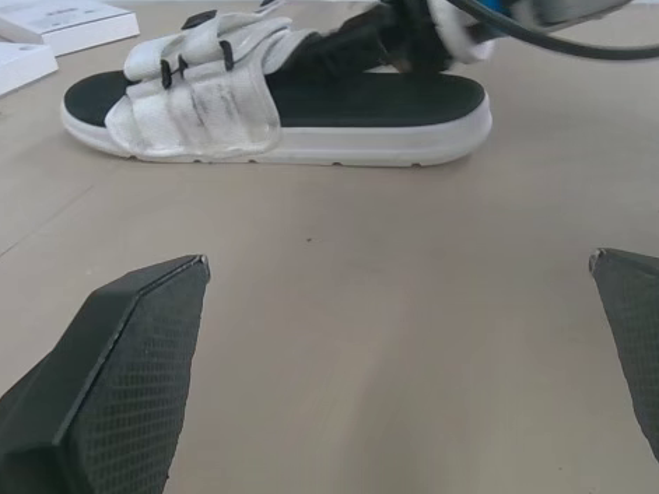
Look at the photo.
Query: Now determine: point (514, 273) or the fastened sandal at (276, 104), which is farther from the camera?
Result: The fastened sandal at (276, 104).
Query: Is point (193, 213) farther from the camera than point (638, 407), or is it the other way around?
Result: Point (193, 213).
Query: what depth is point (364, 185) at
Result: Roughly 29.3 cm.
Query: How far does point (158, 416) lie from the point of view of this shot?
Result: Roughly 7.6 cm.
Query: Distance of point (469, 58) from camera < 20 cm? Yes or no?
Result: No.
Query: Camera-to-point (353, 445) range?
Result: Roughly 16.3 cm.
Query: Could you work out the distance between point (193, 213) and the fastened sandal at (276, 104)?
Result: Roughly 7.7 cm.
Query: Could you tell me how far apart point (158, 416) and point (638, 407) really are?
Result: Roughly 7.3 cm.
